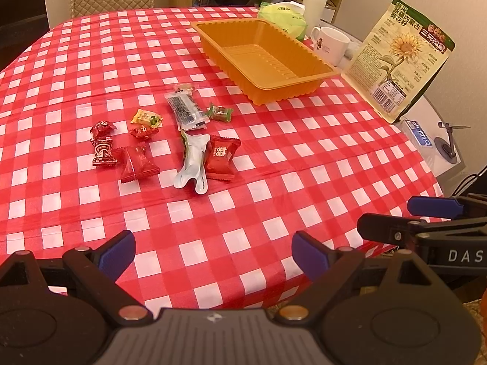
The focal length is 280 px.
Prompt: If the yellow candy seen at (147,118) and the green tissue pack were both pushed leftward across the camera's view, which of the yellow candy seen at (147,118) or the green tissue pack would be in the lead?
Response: The yellow candy.

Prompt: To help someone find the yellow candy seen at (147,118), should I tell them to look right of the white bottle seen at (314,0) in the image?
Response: No.

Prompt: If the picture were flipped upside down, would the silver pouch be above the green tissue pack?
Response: Yes.

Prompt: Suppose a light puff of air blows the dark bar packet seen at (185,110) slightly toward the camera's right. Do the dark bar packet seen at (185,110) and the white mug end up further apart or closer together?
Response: Closer together.

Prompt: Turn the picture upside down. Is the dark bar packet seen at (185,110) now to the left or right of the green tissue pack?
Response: Right.

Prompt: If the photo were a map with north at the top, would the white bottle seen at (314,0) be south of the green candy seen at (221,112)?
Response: No.

